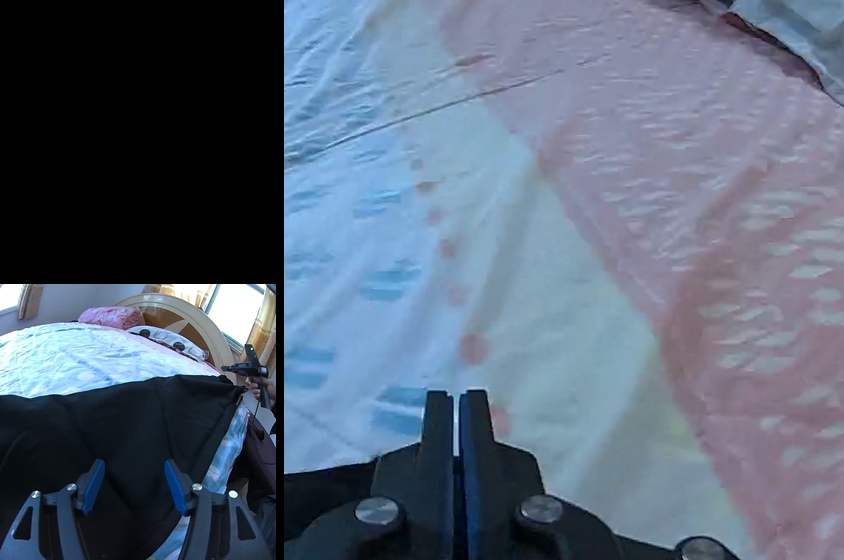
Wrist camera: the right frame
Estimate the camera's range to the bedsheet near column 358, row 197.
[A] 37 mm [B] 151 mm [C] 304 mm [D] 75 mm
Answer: [C]
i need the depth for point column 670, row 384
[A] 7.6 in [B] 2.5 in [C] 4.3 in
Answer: [A]
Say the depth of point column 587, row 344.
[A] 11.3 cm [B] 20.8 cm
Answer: [B]
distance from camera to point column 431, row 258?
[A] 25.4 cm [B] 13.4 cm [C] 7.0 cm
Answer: [A]
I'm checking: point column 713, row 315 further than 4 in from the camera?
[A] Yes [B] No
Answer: [A]
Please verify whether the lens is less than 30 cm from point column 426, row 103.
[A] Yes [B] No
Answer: [B]
